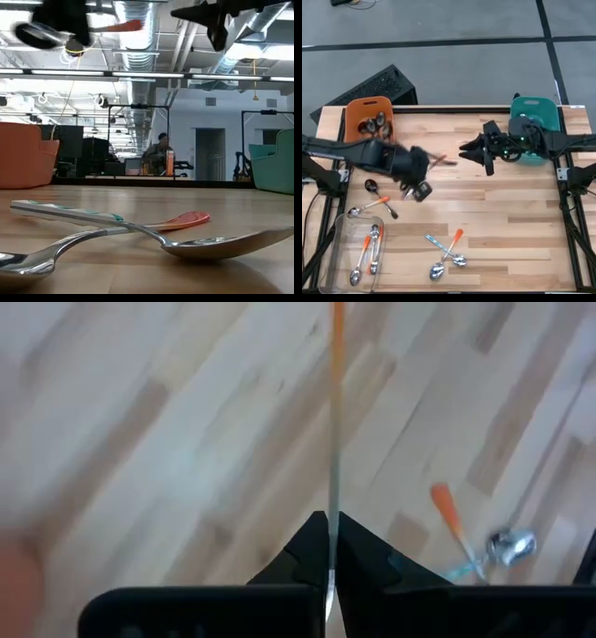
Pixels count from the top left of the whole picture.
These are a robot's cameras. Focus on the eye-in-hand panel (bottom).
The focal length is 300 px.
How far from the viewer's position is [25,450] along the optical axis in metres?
0.28

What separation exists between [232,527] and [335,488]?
4.44 inches

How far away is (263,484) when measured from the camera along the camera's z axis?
31.0 cm

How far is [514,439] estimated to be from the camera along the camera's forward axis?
0.36 meters

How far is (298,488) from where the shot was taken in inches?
12.41

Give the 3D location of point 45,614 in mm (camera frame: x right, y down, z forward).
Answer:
(-227, 126, 265)

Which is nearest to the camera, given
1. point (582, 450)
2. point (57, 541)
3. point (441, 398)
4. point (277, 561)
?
point (277, 561)

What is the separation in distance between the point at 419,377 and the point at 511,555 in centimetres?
23.2

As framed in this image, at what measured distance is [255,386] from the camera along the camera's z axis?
319 mm

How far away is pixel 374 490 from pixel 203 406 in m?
0.20

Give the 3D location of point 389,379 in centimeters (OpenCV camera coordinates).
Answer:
(10.1, -10.7, 34.5)

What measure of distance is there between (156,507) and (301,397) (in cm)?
18.5

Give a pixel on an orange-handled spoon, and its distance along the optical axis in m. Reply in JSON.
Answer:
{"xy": [336, 413], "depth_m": 0.330}

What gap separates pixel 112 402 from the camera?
29.3 centimetres

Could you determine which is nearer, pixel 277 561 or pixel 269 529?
pixel 277 561

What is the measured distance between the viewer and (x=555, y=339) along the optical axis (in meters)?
0.39

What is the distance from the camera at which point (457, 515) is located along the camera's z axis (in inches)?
13.44

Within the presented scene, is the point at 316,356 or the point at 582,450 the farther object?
the point at 582,450
